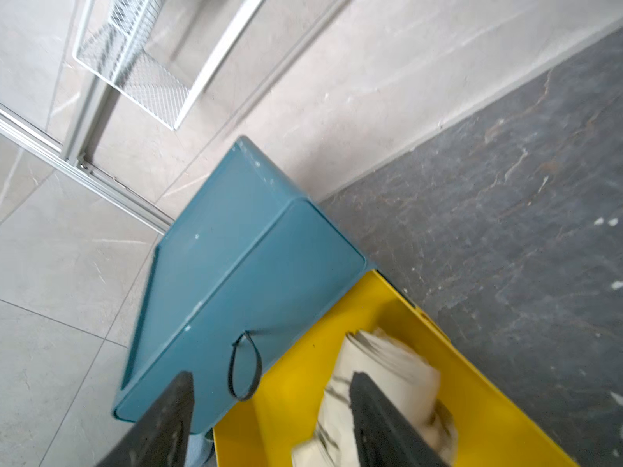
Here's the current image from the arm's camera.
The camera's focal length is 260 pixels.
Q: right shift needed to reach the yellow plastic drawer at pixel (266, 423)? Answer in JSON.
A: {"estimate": false}
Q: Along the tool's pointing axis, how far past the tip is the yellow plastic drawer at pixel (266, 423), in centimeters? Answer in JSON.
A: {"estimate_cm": 8.8}
